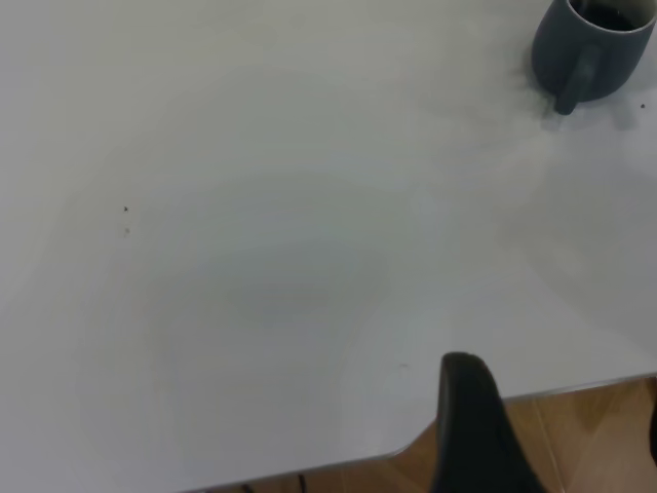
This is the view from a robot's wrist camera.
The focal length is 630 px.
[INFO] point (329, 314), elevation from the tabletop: 0.0 centimeters
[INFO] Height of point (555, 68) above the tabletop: 3.5 centimeters
